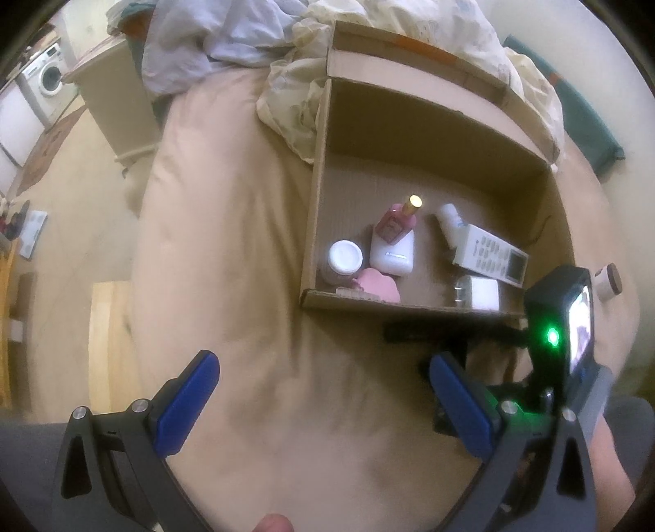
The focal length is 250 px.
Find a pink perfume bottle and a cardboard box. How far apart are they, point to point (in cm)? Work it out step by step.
Pink perfume bottle: pixel (399, 220), depth ≈ 19.3 cm
Cardboard box: pixel (410, 119), depth ≈ 19.6 cm
Gap in the image plane ≈ 10.8 cm
Depth gap = 19.6 - 19.3 = 0.3 cm
Total distance = √(gap in the image plane² + depth gap²) = √(10.8² + 0.3²) = 10.8 cm
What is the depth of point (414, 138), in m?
0.22
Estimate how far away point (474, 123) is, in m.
0.18
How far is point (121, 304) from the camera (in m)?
0.49
